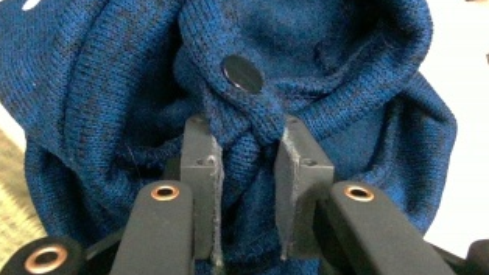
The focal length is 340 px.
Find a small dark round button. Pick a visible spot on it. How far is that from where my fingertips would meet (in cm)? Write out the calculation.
Where the fingertips would meet: pixel (240, 140), depth ≈ 11.4 cm
Small dark round button: pixel (240, 75), depth ≈ 9.0 cm
Forward = object depth - fingertip depth = 9.0 - 11.4 = -2.4 cm
Right of the fingertips ≈ -0.2 cm
Down from the fingertips ≈ -1.9 cm
Distance = √(forward² + right² + down²) = √((-2.4)² + (-0.2)² + (-1.9)²) = 3.1 cm
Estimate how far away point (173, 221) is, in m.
0.062
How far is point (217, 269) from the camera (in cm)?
9.1
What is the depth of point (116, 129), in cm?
9.1
